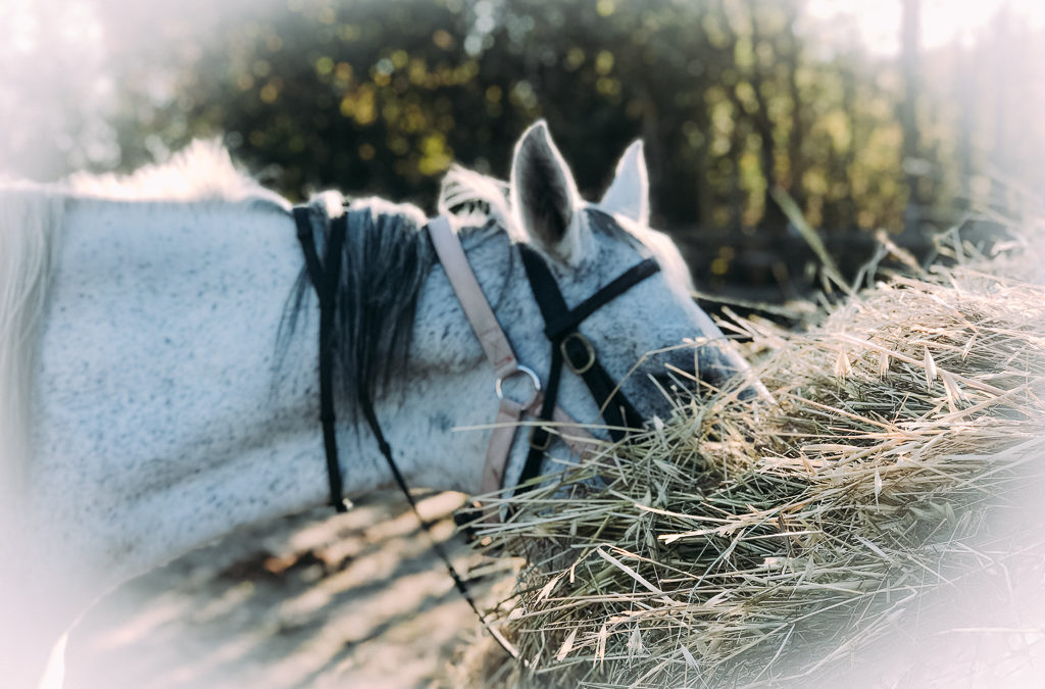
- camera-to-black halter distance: 1.45 m.
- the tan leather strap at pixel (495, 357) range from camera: 1.44 m.
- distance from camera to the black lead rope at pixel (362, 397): 1.45 m.
